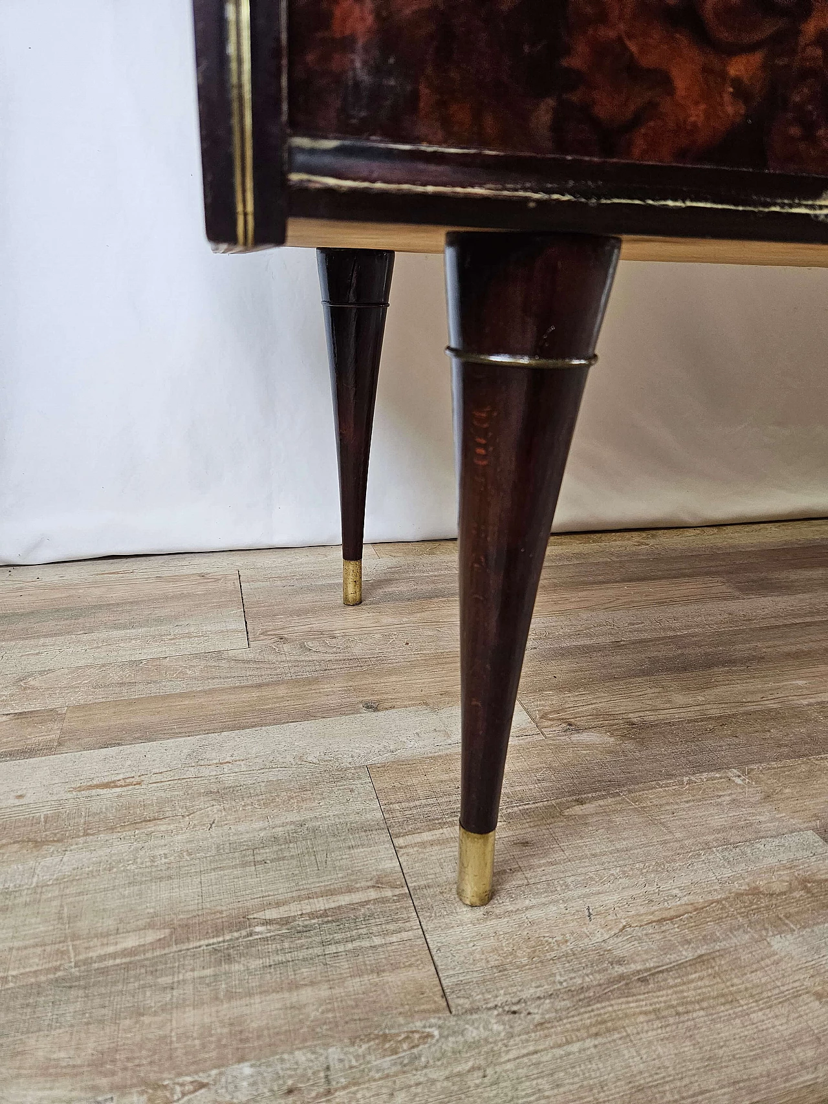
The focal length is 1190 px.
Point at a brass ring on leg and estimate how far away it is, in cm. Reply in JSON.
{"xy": [519, 359], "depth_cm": 42.7}
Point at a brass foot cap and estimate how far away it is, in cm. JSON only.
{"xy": [475, 866], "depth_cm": 52.1}
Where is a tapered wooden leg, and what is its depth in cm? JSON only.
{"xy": [512, 476], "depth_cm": 44.4}
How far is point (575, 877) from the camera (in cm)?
54.8
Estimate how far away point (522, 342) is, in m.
0.426
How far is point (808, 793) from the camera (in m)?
0.619
